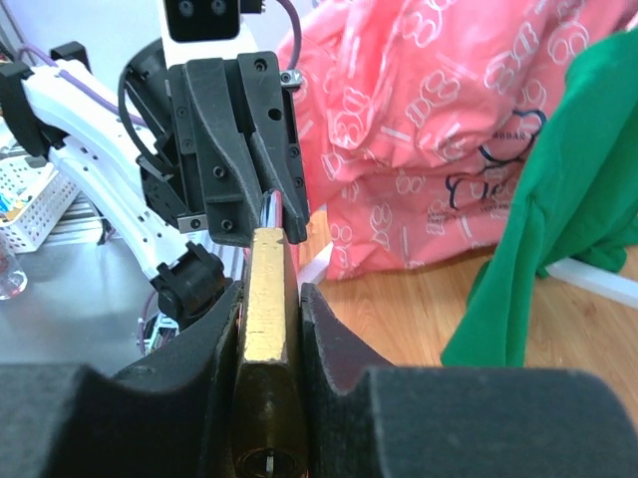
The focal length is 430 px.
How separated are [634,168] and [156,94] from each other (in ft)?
1.528

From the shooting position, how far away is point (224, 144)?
0.208 metres

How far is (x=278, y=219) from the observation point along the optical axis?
17.3 cm

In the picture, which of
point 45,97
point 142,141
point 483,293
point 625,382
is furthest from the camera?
point 625,382

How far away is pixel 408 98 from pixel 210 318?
16.83 inches

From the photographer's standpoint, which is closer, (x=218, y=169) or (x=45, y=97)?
(x=218, y=169)

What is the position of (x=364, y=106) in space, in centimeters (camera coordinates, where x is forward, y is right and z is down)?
(46.1, 4.8, -14.2)

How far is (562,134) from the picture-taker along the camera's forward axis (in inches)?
11.72

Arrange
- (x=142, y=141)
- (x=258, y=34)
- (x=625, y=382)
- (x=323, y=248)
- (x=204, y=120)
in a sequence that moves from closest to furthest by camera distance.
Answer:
(x=204, y=120)
(x=142, y=141)
(x=625, y=382)
(x=258, y=34)
(x=323, y=248)

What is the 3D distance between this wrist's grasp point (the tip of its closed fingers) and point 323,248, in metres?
0.583

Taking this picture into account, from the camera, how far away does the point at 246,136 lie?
0.222 meters

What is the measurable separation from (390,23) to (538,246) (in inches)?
10.24

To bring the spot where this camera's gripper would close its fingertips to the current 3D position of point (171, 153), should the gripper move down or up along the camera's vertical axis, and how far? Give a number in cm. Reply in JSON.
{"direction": "up", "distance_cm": 8.6}

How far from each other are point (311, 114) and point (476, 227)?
31.4 centimetres

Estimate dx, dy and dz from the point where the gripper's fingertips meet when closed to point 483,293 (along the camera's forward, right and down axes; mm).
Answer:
(201, 145, 24)

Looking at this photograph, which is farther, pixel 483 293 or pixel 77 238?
pixel 77 238

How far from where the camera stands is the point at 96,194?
491 millimetres

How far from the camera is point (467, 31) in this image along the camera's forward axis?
0.434 m

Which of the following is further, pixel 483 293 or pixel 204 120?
pixel 483 293

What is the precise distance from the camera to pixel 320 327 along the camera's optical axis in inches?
3.99

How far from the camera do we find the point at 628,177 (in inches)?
18.09

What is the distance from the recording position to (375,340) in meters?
0.590

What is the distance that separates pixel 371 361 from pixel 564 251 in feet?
1.712

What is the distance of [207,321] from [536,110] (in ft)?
1.748

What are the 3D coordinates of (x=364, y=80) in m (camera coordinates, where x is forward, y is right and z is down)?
(0.456, 0.047, -0.169)

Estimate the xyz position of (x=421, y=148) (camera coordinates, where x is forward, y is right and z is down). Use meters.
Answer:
(0.510, 0.119, -0.106)

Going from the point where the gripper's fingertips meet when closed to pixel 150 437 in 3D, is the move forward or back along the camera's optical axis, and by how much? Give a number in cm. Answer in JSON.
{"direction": "back", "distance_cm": 9.7}
